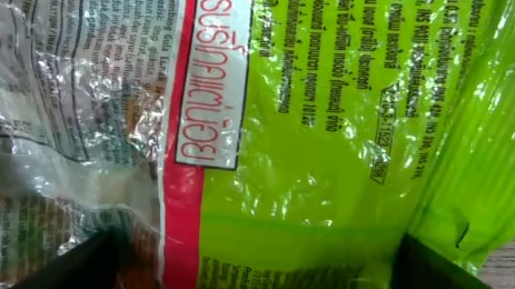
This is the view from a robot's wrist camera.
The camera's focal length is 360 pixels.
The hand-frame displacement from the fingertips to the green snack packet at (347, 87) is 1 in right, 2 in up and 0 in back.
